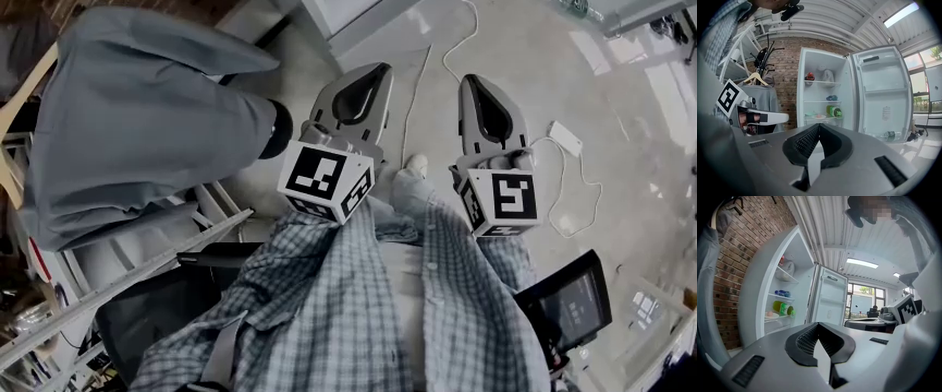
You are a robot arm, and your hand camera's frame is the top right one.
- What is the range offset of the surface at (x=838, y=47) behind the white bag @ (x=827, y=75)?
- 56.5 cm
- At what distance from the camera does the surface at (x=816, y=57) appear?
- 49.8 cm
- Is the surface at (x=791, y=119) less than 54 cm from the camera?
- no
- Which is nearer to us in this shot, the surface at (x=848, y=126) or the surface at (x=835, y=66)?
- the surface at (x=848, y=126)
